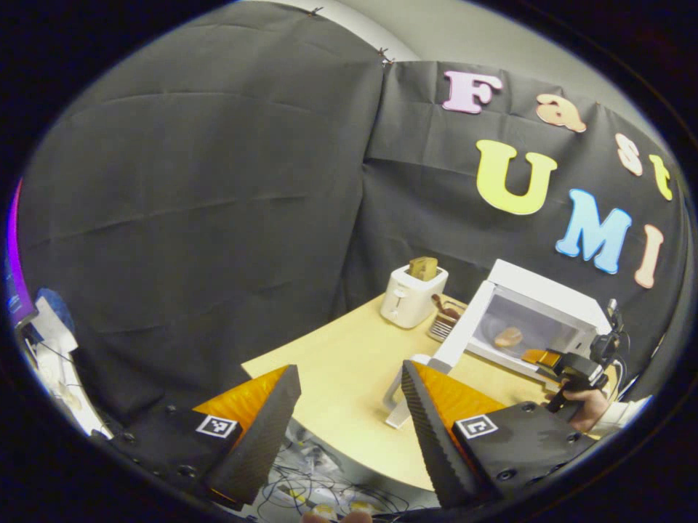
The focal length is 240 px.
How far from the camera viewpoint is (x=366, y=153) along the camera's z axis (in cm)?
103.5

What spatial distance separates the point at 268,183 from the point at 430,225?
2.266 ft

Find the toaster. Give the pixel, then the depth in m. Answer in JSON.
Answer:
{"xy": [411, 294], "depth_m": 0.640}

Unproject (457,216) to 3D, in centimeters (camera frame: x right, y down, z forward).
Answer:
(46.3, -22.2, 89.7)

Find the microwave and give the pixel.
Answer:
[536, 319]

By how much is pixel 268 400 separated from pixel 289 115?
0.870 m

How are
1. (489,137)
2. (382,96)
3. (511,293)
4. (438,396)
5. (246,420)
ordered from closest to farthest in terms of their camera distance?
(246,420)
(438,396)
(511,293)
(489,137)
(382,96)

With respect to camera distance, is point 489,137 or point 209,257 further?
point 489,137

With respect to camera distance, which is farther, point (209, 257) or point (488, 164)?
point (488, 164)

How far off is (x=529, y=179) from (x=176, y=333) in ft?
4.874

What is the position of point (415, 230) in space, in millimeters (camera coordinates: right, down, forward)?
(299, -159, 1007)

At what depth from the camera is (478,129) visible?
2.465 ft

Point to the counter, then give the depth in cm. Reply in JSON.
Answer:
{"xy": [351, 363], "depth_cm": 52.1}

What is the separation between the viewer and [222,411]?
0.073 meters

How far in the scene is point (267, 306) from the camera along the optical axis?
87.1cm

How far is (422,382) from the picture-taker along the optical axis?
0.363 ft

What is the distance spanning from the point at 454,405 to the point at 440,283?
26.37 inches

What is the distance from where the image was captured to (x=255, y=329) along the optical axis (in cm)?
85.5

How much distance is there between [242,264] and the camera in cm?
73.5

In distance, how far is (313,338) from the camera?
58.8cm
